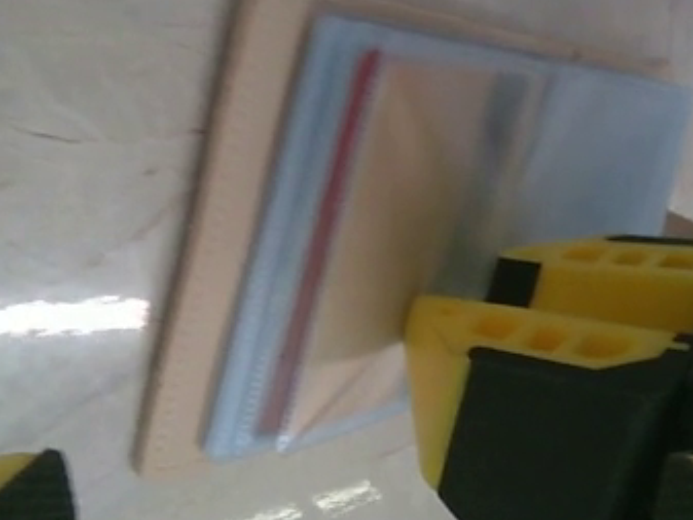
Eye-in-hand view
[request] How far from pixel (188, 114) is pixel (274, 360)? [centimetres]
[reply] Straight line: 5.7 centimetres.
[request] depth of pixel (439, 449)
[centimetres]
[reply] Somewhere near 16.8 centimetres.
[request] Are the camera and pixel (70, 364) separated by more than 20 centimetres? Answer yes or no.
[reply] no
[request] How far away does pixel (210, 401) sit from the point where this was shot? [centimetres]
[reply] 17.0 centimetres from the camera.
